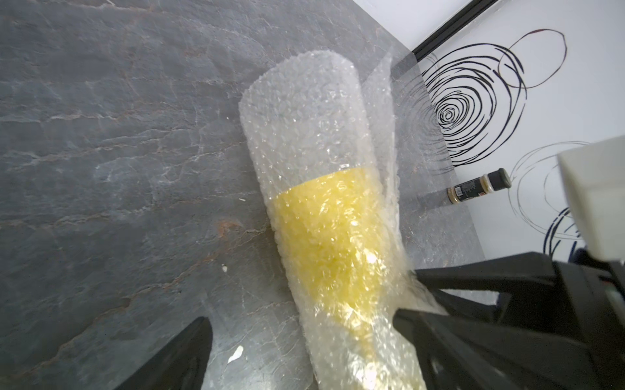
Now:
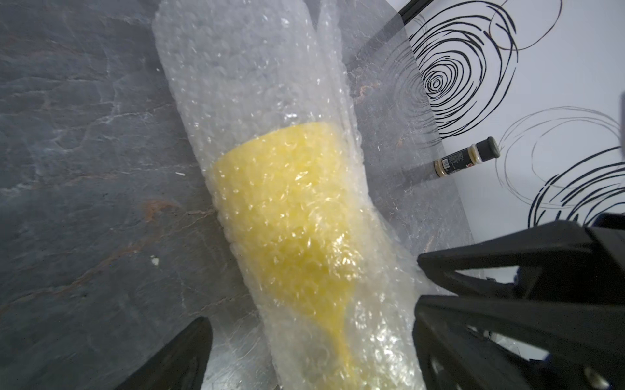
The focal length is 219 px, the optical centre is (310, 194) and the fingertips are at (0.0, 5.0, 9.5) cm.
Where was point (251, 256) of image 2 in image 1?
[303, 268]
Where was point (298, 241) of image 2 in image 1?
[342, 260]
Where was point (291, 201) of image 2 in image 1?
[339, 229]
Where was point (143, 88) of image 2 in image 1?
[218, 133]
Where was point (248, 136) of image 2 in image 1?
[310, 178]
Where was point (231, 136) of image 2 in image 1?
[298, 177]
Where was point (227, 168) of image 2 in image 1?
[292, 200]
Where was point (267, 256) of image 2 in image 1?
[317, 270]
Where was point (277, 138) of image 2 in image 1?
[332, 181]
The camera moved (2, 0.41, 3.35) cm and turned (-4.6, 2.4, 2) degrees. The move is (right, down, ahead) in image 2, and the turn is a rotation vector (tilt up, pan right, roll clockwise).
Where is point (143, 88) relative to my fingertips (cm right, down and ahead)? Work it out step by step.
Same point in image 1: (218, 133)
Lens distortion: small
With the camera's turn undone = (218, 133) rotated by (4.6, -2.4, -2) degrees = (202, 116)
Shift in x = 202 - 143 = 59 px
Pixels from centre = 202 - 310 = -108 px
Depth = (focal length * move right - pixels from centre * move ahead) / shift = (219 * 2 - (-108) * 3.35) / 59 = (438 - (-361.8)) / 59 = 799.8 / 59 = 13.6 cm
Right of the camera ≈ -10.5 cm
Down from the camera ≈ -6.2 cm
From the fingertips = (right, down, depth) - fingertips = (-10.5, -6.2, 13.6) - (0.0, 5.0, 9.5) = (-10.5, -11.2, 4.1) cm
Would closing now pinch that exact spot? no
